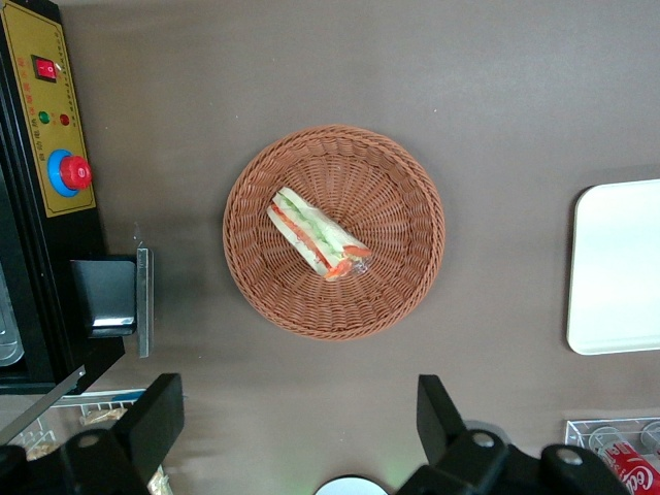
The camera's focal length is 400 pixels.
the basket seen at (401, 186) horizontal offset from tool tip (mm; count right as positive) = +107
